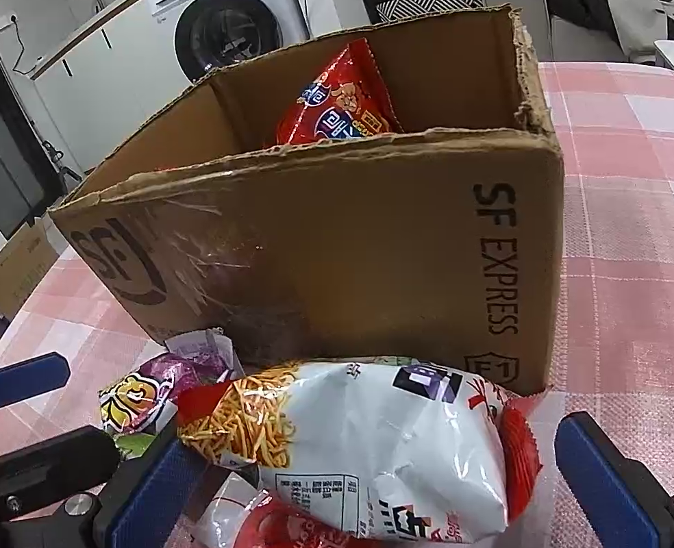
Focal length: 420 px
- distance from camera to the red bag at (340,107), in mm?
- approximately 246 mm
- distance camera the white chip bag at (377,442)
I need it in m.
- approximately 0.102 m
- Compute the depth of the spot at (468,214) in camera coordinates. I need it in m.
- approximately 0.104 m
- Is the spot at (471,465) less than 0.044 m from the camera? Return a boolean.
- false
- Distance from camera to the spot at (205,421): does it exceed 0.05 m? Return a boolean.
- true
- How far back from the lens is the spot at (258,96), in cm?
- approximately 29.7 cm
